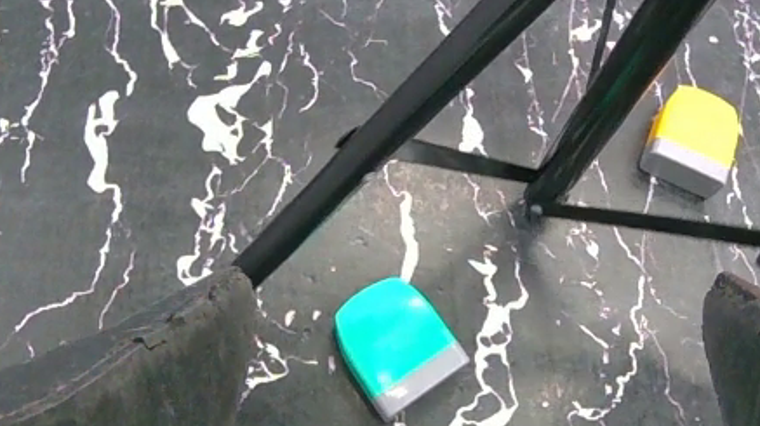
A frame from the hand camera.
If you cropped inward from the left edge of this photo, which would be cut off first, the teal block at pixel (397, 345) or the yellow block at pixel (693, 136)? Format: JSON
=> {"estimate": "the teal block"}
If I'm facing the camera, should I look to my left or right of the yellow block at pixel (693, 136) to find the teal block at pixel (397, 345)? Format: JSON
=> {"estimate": "right"}
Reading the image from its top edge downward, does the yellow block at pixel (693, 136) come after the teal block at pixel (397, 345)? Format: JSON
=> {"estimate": "no"}
